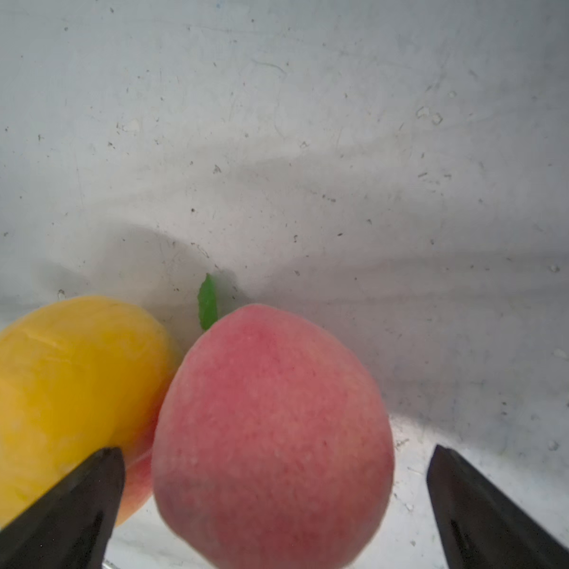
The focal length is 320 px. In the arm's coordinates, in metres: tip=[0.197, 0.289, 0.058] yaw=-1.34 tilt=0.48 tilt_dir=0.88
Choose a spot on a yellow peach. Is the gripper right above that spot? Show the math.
Yellow peach: pixel (55, 394)
Going straight down, the gripper lands at: (280, 466)
Error right in the picture ≈ -0.063 m
Error up in the picture ≈ 0.020 m
Picture right, in the arm's axes = (cos(yaw), sin(yaw)) = (cos(-1.34), sin(-1.34)) = (0.229, -0.973)
Picture up, in the arm's axes = (-sin(yaw), cos(yaw)) = (0.973, 0.229)
Move = error right × picture right + error up × picture up = -0.063 × (0.229, -0.973) + 0.020 × (0.973, 0.229) = (0.005, 0.066) m
New position = tip + move = (0.197, 0.289) + (0.005, 0.066) = (0.202, 0.355) m
Distance to move = √(0.005² + 0.066²) = 0.066 m
Lined up (within 0.02 m)? 0.066 ≥ 0.02, so no
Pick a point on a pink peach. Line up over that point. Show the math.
Pink peach: pixel (272, 423)
Going straight down, the gripper lands at: (280, 466)
Error right in the picture ≈ 0.003 m
Error up in the picture ≈ 0.021 m
Picture right, in the arm's axes = (cos(yaw), sin(yaw)) = (cos(-1.34), sin(-1.34)) = (0.229, -0.973)
Picture up, in the arm's axes = (-sin(yaw), cos(yaw)) = (0.973, 0.229)
Move = error right × picture right + error up × picture up = 0.003 × (0.229, -0.973) + 0.021 × (0.973, 0.229) = (0.021, 0.002) m
New position = tip + move = (0.197, 0.289) + (0.021, 0.002) = (0.218, 0.291) m
Distance to move = √(0.021² + 0.002²) = 0.021 m
Lined up to begin with (within 0.02 m)? 0.021 ≥ 0.02, so no
